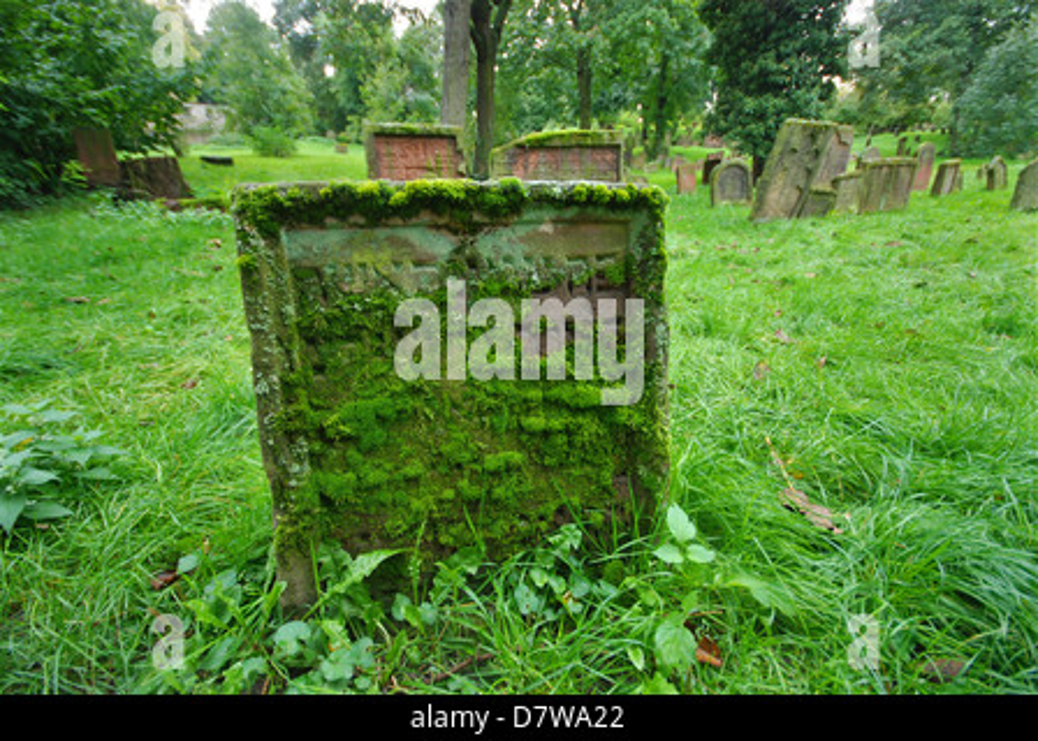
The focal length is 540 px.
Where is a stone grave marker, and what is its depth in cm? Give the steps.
Location: (455, 364)
Opposite edges: (256, 383), (663, 346)
Span in the image = sqrt((663 - 256)^2 + (383 - 346)^2) = 409 px
Real span ≈ 60.5 cm
Depth = focal length * real span / span in the image = 540 * 60.5 / 409 = 79.9 cm
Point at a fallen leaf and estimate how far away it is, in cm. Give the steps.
Location: (809, 510)
Opposite edges: (781, 492), (842, 531)
Span in the image = sqrt((842 - 781)^2 + (531 - 492)^2) = 72 px
Real span ≈ 12.4 cm
Depth = focal length * real span / span in the image = 540 * 12.4 / 72 = 93.0 cm
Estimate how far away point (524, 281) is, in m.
0.794
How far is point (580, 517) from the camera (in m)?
0.867
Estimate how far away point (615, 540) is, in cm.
84.8
